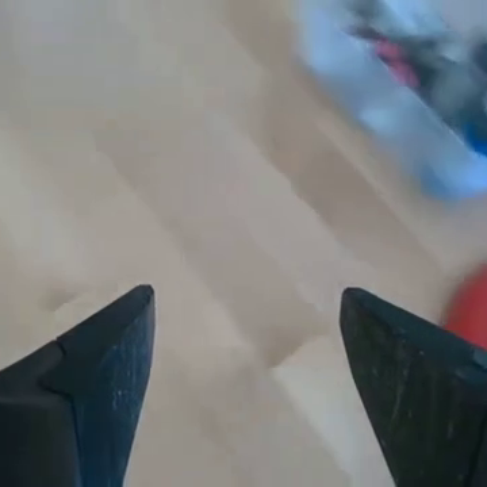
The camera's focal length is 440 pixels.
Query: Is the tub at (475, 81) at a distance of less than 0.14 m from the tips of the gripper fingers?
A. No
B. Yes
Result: A
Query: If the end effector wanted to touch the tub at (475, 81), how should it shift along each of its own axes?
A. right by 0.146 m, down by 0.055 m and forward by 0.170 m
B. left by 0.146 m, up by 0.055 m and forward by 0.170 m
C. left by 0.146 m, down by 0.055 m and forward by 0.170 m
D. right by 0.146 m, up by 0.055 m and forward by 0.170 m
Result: D
